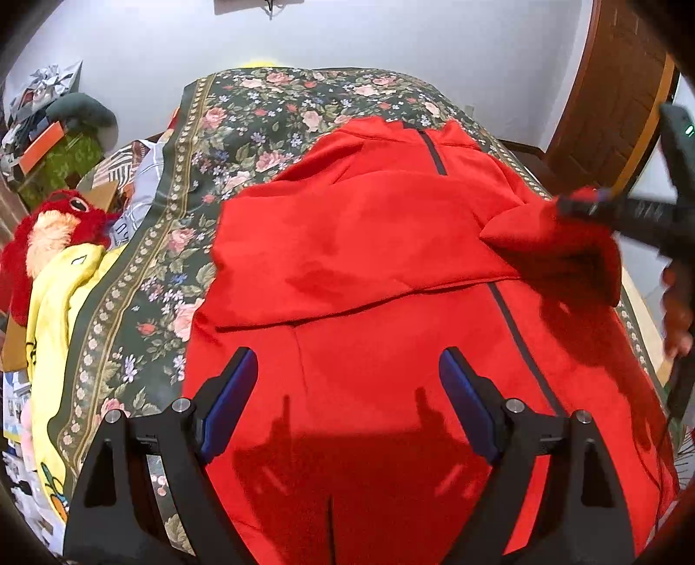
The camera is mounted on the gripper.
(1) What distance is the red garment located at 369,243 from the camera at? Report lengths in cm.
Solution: 24.0 cm
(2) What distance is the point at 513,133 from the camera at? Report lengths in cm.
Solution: 149.2 cm
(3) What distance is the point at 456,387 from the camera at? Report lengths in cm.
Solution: 8.9 cm
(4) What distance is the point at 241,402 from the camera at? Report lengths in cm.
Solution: 8.7 cm
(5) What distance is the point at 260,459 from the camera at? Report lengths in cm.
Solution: 14.0 cm
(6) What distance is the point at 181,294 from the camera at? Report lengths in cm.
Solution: 24.9 cm
